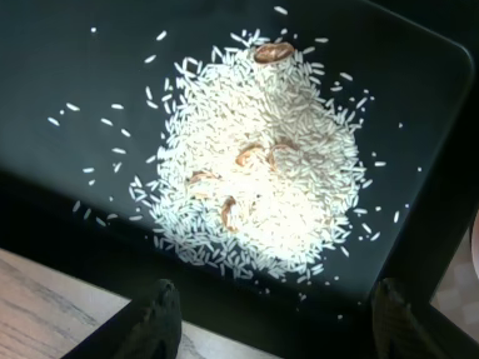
Measured sideways from the fingers, the position of the black tray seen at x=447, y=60 is 3.6in to the right.
The black tray lies at roughly 8.4in from the camera.
In the wrist camera image, the vertical offset of the black tray from the gripper's pointing line is 0.9in up.
